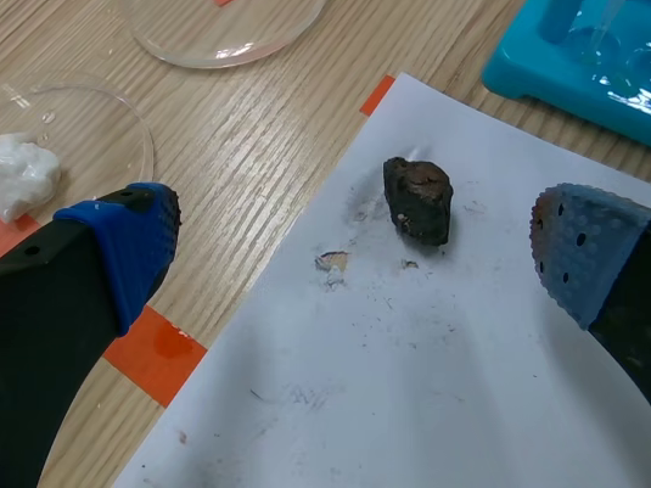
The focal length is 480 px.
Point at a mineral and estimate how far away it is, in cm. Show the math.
Location: (419, 198)
Edge pixels: (412, 238), (419, 161)
Size in pixels = √((419 − 412)² + (238 − 161)²) = 77 px
Actual size ≈ 2.3 cm
Distance = focal length × actual size ÷ size in pixels = 480 × 2.3 ÷ 77 = 14.3 cm
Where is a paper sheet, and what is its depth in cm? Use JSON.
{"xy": [443, 391], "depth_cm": 13.0}
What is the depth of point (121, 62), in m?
0.20
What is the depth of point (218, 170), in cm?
17.0
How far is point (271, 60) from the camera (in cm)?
18.8
